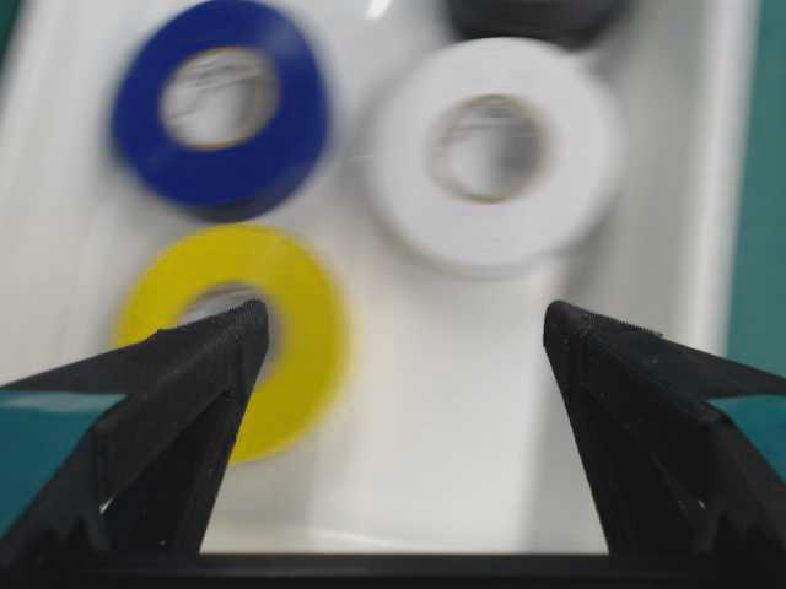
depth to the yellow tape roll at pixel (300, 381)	23.3 cm
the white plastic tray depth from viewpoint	24.4 cm
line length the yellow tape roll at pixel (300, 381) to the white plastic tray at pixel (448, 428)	4.9 cm
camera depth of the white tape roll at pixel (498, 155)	26.0 cm
